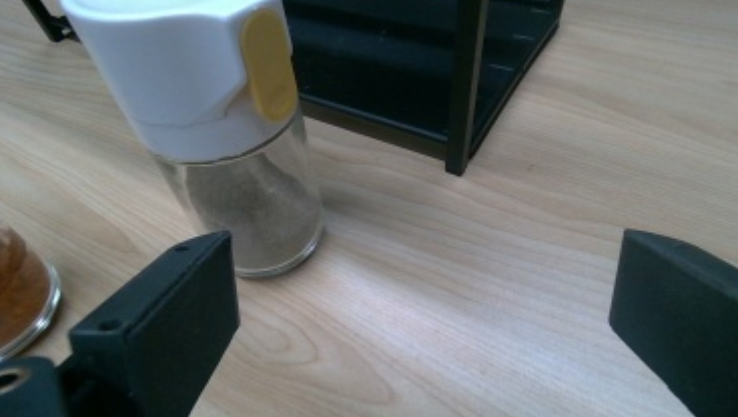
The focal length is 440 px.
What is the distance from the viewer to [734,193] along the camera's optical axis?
223mm

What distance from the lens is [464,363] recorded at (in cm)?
17.8

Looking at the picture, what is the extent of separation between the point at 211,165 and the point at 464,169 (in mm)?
143

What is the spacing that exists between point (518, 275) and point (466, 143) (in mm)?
75

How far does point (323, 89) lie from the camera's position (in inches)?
11.47

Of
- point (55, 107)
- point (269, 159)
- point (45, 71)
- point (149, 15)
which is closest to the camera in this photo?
point (149, 15)

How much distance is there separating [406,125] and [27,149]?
0.254 m

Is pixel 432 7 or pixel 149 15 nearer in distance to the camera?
pixel 149 15

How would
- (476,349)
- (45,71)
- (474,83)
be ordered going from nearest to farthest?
(476,349)
(474,83)
(45,71)

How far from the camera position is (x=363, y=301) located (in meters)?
0.201

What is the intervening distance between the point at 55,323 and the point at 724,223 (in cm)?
32.7

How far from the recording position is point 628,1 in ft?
1.228

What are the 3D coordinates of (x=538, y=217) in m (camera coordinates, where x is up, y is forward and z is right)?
(-0.005, 0.224, 0.088)

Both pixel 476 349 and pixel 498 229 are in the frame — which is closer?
pixel 476 349

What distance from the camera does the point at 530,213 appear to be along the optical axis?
0.226 m

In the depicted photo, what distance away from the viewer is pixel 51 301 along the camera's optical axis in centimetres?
20.0

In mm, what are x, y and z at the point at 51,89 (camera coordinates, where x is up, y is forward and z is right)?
(93, 346, -247)

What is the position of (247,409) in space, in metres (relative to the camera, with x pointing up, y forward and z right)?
(-0.080, 0.172, -0.048)

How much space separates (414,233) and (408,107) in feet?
0.290

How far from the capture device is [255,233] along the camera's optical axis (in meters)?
0.183

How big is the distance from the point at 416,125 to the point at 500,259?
95 millimetres

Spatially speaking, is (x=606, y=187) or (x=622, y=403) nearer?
(x=622, y=403)

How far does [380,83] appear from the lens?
0.955 ft
